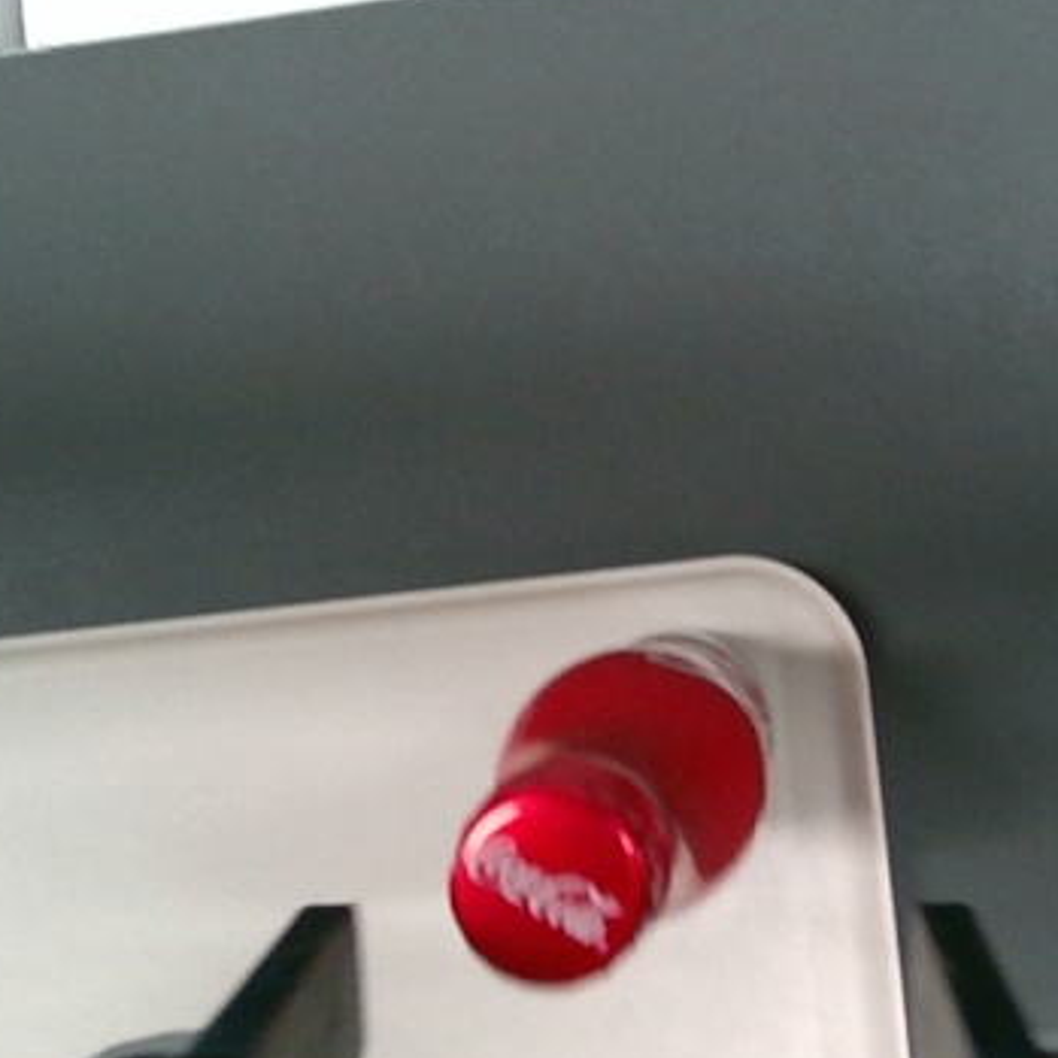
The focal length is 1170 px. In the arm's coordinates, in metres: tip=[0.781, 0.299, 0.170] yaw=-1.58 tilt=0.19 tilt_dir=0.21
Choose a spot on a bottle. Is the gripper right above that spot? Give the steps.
Bottle: pixel (592, 832)
Where the gripper would land: (633, 917)
Offset right in the picture ≈ -0.005 m
Offset up in the picture ≈ 0.012 m
Picture right, in the arm's axes = (cos(yaw), sin(yaw)) = (cos(-1.58), sin(-1.58)) = (-0.009, -1.000)
Picture up, in the arm's axes = (-sin(yaw), cos(yaw)) = (1.000, -0.009)
Move = offset right × picture right + offset up × picture up = -0.005 × (-0.009, -1.000) + 0.012 × (1.000, -0.009) = (0.012, 0.005) m
New position = tip + move = (0.781, 0.299) + (0.012, 0.005) = (0.793, 0.304) m
Length of the move = √(0.012² + 0.005²) = 0.013 m
Lined up (within 0.02 m)? 0.013 < 0.02, so yes
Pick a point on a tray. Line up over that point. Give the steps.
Tray: pixel (74, 786)
Where the gripper would land: (633, 917)
Offset right in the picture ≈ -0.176 m
Offset up in the picture ≈ -0.003 m
Picture right, in the arm's axes = (cos(yaw), sin(yaw)) = (cos(-1.58), sin(-1.58)) = (-0.009, -1.000)
Picture up, in the arm's axes = (-sin(yaw), cos(yaw)) = (1.000, -0.009)
Move = offset right × picture right + offset up × picture up = -0.176 × (-0.009, -1.000) + (-0.003) × (1.000, -0.009) = (-0.001, 0.176) m
New position = tip + move = (0.781, 0.299) + (-0.001, 0.176) = (0.780, 0.475) m
Length of the move = √((-0.001)² + 0.176²) = 0.176 m
Lined up to begin with (within 0.02 m)? 0.176 ≥ 0.02, so no
